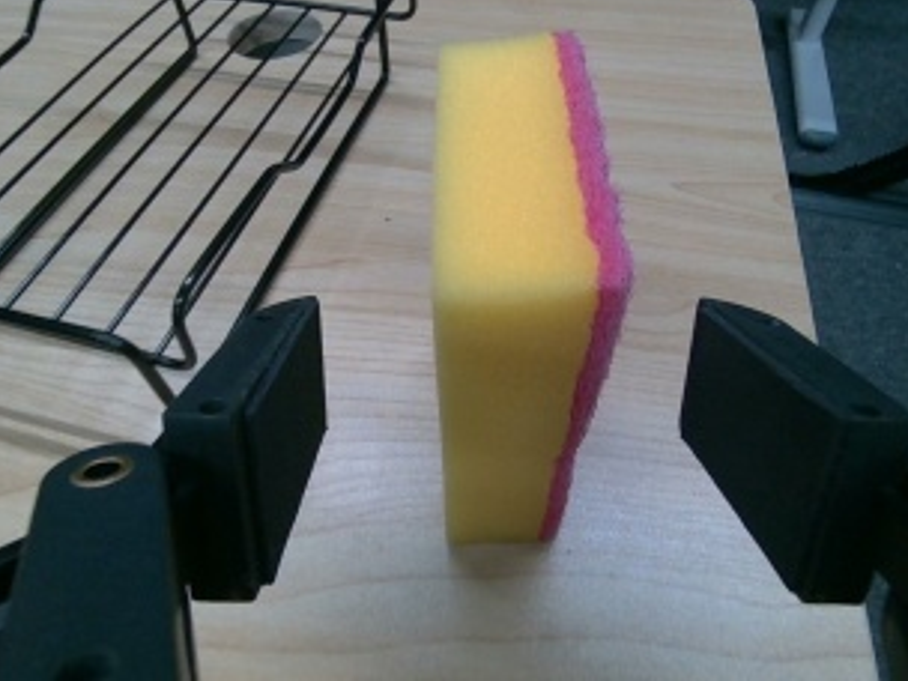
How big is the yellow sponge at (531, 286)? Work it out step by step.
Actual span ≈ 12.4 cm
Opposite edges: (531, 37), (531, 542)
Apparent span = 542 - 37 = 505 px
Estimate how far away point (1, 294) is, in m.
0.239
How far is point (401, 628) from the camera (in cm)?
16.7
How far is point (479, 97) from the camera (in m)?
0.122
